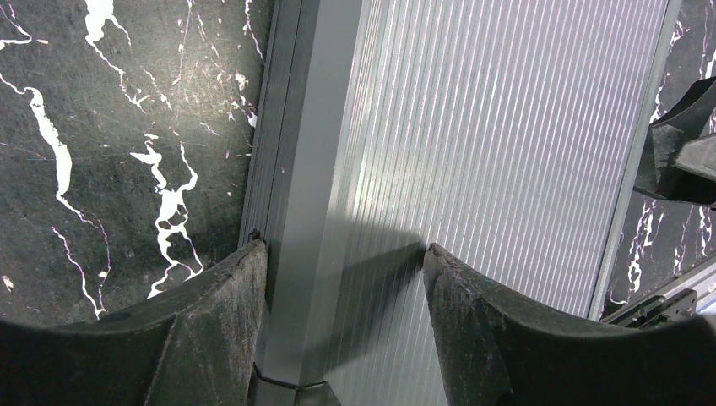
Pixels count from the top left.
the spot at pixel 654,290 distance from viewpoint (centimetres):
45.1
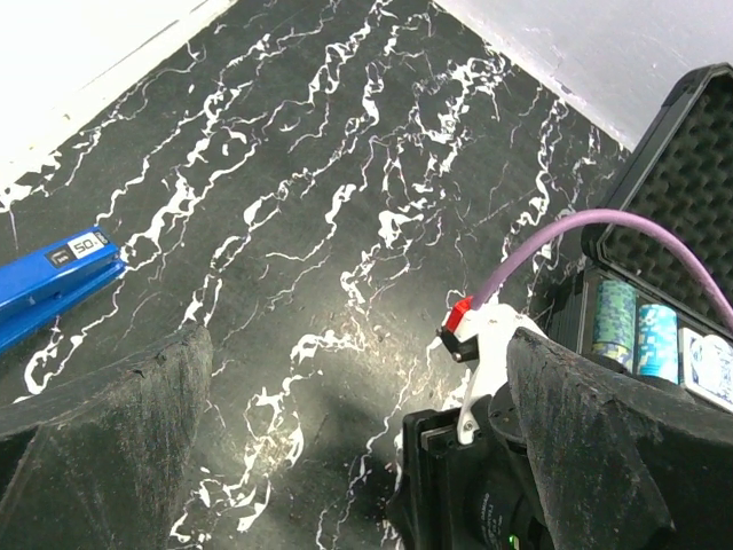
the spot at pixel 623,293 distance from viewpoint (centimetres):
46.1
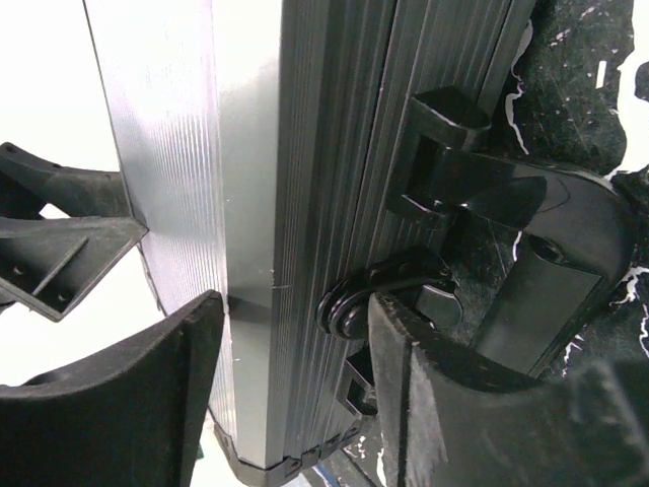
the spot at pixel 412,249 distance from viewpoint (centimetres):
16.4
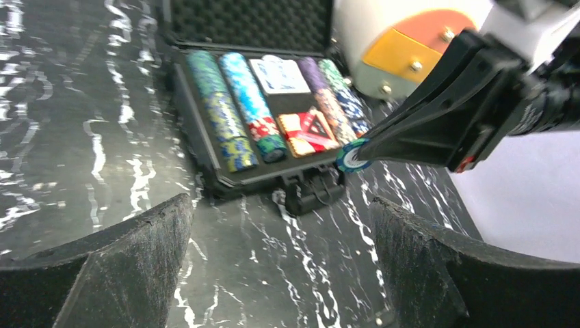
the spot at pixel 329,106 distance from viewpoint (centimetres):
49.9
